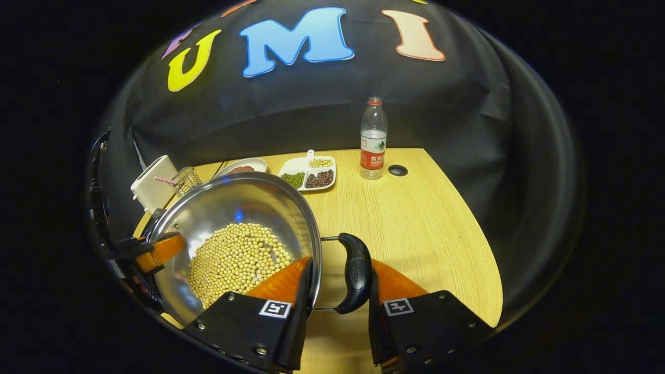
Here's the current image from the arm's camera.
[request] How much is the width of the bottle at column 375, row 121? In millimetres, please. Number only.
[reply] 57
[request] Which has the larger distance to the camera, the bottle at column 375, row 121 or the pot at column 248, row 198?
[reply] bottle
